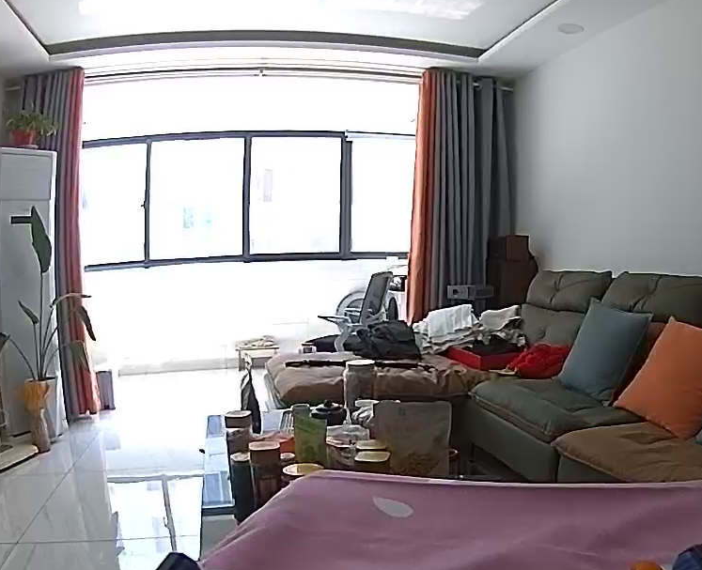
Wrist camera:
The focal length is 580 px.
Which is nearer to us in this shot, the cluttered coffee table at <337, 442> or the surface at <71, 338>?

the cluttered coffee table at <337, 442>

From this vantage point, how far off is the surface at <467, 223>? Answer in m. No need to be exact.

3.6m

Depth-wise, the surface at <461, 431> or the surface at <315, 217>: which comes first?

the surface at <461, 431>

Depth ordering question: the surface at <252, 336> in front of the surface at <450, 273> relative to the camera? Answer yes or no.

no

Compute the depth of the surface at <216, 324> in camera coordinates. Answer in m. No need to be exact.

4.6m

